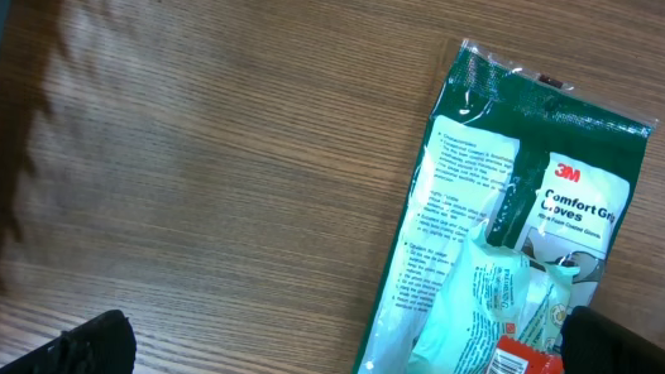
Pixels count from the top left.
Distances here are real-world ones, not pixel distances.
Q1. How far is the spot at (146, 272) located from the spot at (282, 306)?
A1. approx 8.4 centimetres

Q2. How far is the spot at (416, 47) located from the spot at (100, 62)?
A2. approx 18.8 centimetres

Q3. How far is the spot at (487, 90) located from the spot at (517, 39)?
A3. approx 4.1 centimetres

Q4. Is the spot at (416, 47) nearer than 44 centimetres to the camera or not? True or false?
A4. True

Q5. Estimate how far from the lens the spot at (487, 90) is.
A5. 24.1 centimetres from the camera.

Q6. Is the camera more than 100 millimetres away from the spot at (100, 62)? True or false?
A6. True

